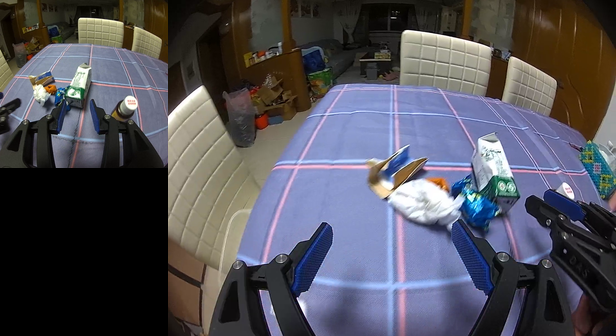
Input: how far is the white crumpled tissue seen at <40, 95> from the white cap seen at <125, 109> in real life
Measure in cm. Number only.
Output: 18.5
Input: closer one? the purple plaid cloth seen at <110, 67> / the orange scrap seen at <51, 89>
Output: orange scrap
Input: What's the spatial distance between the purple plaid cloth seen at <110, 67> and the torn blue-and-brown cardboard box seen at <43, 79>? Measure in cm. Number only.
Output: 26.2
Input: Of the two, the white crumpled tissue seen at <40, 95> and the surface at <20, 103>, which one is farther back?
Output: white crumpled tissue seen at <40, 95>
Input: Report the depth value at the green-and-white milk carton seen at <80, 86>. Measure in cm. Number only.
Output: 17.5
